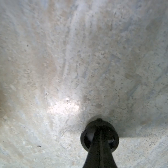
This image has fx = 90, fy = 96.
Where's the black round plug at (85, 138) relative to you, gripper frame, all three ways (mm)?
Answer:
12 millimetres to the left / 1 millimetre down / 1 millimetre back.
